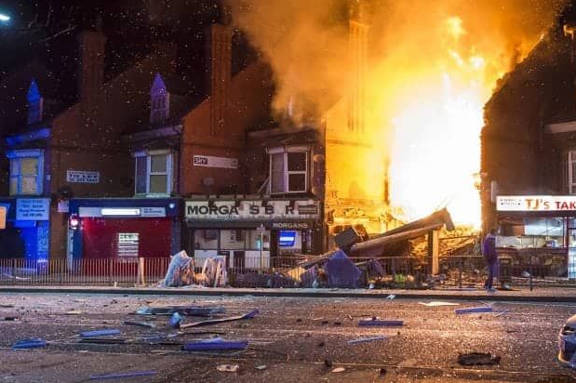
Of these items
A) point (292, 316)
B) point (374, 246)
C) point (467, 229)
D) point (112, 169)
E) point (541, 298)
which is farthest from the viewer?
point (112, 169)

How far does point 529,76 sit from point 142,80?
19606 mm

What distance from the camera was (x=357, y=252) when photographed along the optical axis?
1029 inches

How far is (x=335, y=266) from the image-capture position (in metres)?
23.3

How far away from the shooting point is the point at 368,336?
39.6 ft

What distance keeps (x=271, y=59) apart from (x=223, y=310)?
20.5 m

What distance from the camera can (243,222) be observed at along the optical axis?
107 feet

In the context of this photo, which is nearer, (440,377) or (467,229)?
(440,377)

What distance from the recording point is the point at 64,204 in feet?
115

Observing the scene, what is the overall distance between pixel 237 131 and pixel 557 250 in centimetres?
1611

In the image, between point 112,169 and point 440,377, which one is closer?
point 440,377

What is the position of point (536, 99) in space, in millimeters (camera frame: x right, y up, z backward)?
(11049, 4084, -31691)

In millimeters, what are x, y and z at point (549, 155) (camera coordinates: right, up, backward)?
(11398, 1566, -31020)

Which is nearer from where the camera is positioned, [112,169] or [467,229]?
[467,229]

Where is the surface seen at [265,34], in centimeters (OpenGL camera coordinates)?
(-99, 717, -3361)

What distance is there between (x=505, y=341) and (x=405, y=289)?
1064 centimetres

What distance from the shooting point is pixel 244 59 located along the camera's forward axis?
36756mm

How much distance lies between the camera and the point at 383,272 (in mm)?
23896

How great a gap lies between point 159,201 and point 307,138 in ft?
24.7

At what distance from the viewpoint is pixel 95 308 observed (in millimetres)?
18110

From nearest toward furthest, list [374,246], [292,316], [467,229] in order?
[292,316], [374,246], [467,229]

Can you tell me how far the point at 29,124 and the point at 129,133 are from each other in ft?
17.4

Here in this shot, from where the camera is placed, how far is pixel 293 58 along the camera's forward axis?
33.5m
